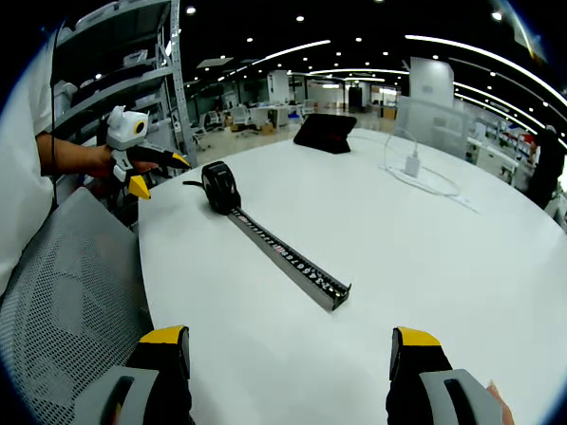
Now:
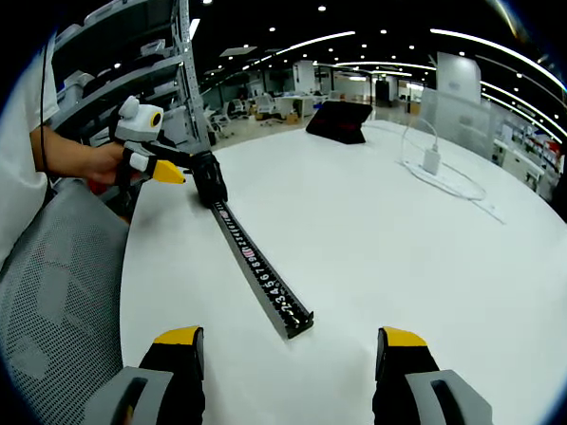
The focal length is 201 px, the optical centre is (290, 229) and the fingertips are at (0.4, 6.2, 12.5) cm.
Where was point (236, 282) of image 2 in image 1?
[274, 276]
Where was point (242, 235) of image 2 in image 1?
[268, 235]
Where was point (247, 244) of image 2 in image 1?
[275, 242]
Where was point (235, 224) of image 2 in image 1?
[256, 226]
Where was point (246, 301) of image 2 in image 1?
[284, 294]
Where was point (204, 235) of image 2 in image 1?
[227, 239]
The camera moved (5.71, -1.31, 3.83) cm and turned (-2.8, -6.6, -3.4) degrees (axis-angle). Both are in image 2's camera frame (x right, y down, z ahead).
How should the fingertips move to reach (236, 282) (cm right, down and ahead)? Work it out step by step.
Same point in image 1: (274, 276)
Lens distortion: small
Corrected for the turn = (274, 276) rotated by (2.8, 6.6, 3.4) degrees = (295, 265)
Shift in x = 295 - 236 = 59 px
Pixels from centre = 295 - 290 = 5 px
Depth = (focal length * move right - pixels from centre * move ahead) / shift = (201 * 5.71 - 5 * 3.83) / 59 = (1147.71 - 19.15) / 59 = 1128.56 / 59 = 19.1 cm
Right of the camera: about -5.4 cm
Down from the camera: about 5.3 cm
From the fingertips = (right, down, depth) - fingertips = (-5.4, 5.3, 19.1) - (0.4, 6.2, 12.5) = (-5.8, -0.9, 6.6) cm
Between the fingers? no
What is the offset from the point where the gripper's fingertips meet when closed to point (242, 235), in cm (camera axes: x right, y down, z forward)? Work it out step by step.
Same point in image 1: (268, 235)
Lens distortion: small
Corrected for the turn = (268, 235) rotated by (2.8, 6.6, 3.4) degrees = (291, 225)
Shift in x = 291 - 242 = 49 px
Pixels from centre = 291 - 290 = 1 px
Depth = (focal length * move right - pixels from centre * move ahead) / shift = (201 * 5.71 - 1 * 3.83) / 49 = (1147.71 - 3.83) / 49 = 1143.88 / 49 = 23.3 cm
Right of the camera = (x - centre x) * depth / focal length = (242 - 290) * 23.3 / 201 = -5.6 cm
Down from the camera = (y - centre y) * depth / focal length = (235 - 229) * 23.3 / 201 = 0.7 cm
From the fingertips = (right, down, depth) - fingertips = (-5.6, 0.7, 23.3) - (0.4, 6.2, 12.5) = (-6.0, -5.5, 10.8) cm
Between the fingers? no
